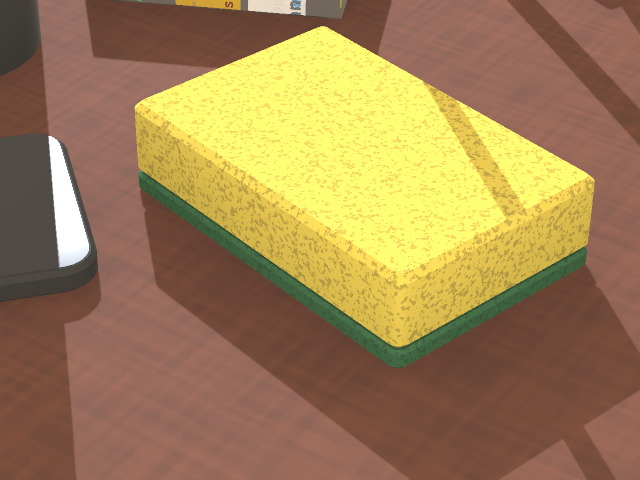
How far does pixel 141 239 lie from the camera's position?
0.52m

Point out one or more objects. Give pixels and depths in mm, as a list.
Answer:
- sponge (364, 191): 483 mm

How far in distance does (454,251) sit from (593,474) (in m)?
0.07

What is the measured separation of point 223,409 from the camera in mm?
456

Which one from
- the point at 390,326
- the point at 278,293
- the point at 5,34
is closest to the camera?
the point at 390,326

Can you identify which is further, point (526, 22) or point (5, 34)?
point (526, 22)

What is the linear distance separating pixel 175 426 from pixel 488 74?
0.20 metres

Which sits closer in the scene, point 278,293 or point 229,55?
point 278,293

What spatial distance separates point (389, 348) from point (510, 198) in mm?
53

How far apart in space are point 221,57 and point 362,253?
0.16m

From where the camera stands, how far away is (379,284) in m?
0.46

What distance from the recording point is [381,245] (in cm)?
46.3

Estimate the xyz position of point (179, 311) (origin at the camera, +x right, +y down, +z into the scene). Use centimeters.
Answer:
(-3.8, 1.9, 48.9)

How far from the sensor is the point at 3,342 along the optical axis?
0.48 metres

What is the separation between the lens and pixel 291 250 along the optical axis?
0.48 meters

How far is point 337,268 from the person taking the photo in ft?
1.54

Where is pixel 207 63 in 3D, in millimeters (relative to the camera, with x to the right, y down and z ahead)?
(-37, -58, 598)

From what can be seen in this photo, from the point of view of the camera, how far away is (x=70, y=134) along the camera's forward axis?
56.1 cm
